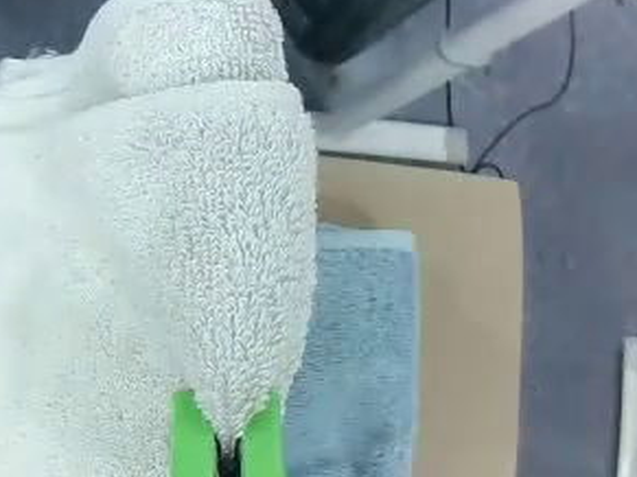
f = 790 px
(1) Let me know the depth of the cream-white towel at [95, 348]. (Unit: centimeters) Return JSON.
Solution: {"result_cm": 22.5}
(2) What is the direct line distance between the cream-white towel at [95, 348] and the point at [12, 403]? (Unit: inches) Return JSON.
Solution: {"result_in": 1.3}
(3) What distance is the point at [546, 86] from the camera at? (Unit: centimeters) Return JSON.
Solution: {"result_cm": 146.8}
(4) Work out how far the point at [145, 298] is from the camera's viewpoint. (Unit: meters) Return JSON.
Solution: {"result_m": 0.139}
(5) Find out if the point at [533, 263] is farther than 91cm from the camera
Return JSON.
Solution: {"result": true}
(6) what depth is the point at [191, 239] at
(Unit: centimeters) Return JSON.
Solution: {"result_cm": 13.5}
